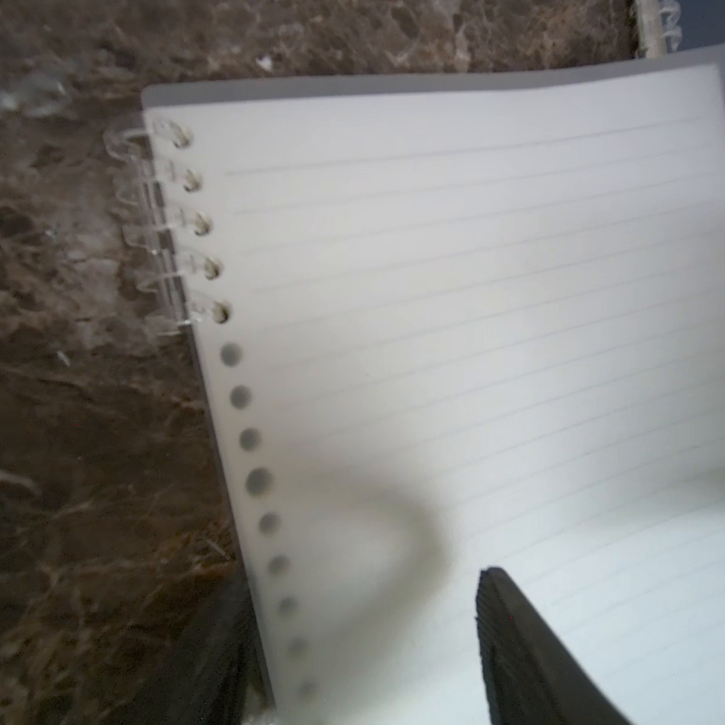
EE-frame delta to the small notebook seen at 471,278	Right 3 centimetres, up 5 centimetres and forward 5 centimetres.
